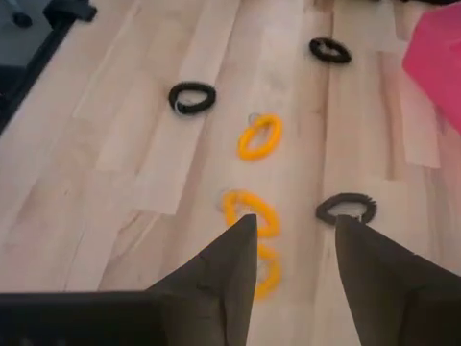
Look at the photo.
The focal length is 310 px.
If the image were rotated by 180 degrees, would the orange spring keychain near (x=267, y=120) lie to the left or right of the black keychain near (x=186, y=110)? Left
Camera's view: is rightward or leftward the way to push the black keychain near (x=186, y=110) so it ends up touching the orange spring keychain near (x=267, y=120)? Rightward
